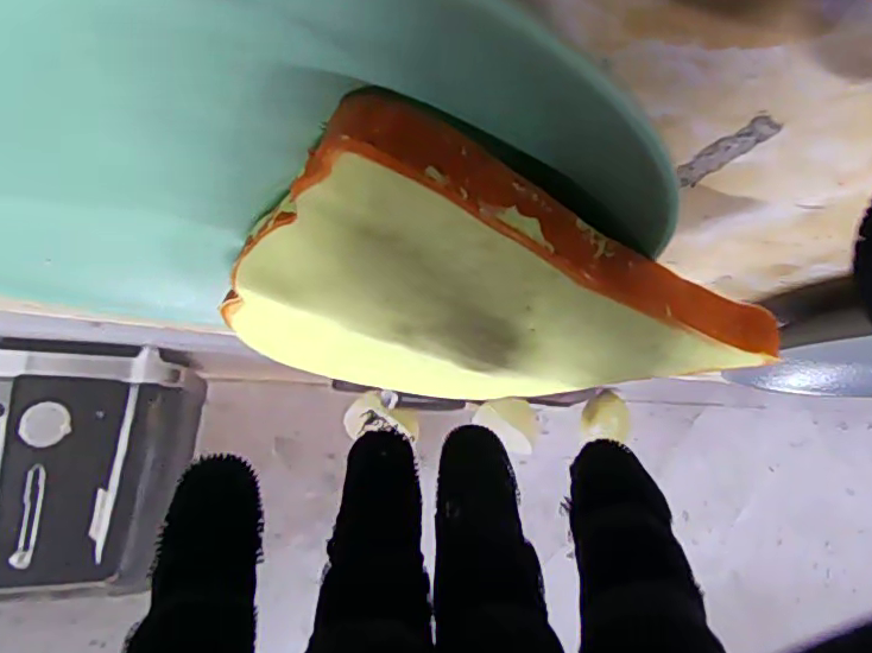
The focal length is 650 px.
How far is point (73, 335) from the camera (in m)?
0.311
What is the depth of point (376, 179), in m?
0.112
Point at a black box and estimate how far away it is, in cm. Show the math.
Location: (57, 469)
Edges: (52, 593), (73, 341)
Size in pixels = √((73 - 52)² + (593 - 341)²) = 253 px
True size ≈ 11.3 cm
Distance = focal length × true size / size in pixels = 650 × 11.3 / 253 = 29.0 cm
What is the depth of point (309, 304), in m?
0.167
